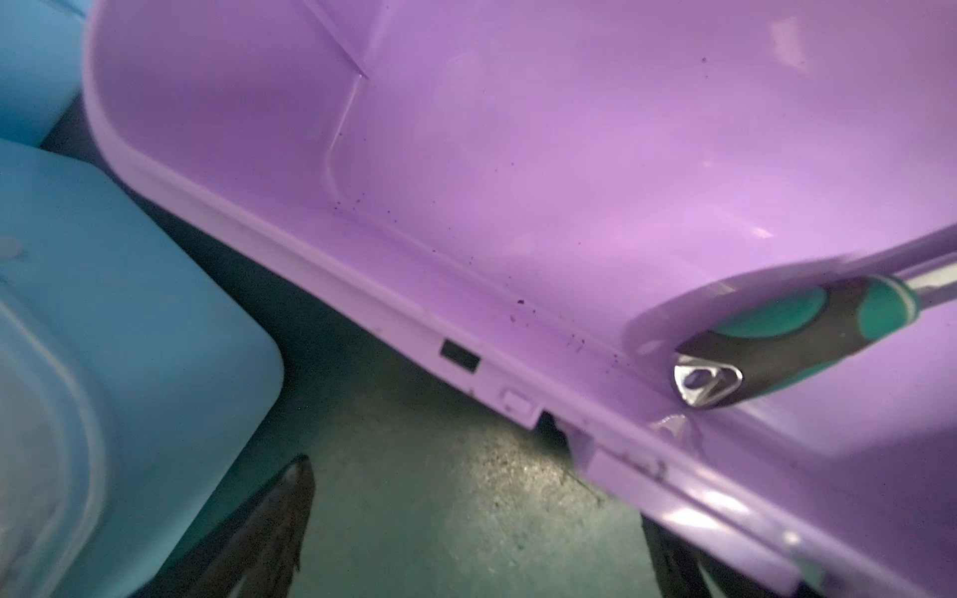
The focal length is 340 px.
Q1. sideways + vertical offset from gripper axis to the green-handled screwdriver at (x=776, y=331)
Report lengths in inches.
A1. right: 3.4 inches, up: 1.4 inches

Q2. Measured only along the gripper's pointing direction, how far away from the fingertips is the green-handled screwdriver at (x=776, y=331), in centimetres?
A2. 1.9 centimetres

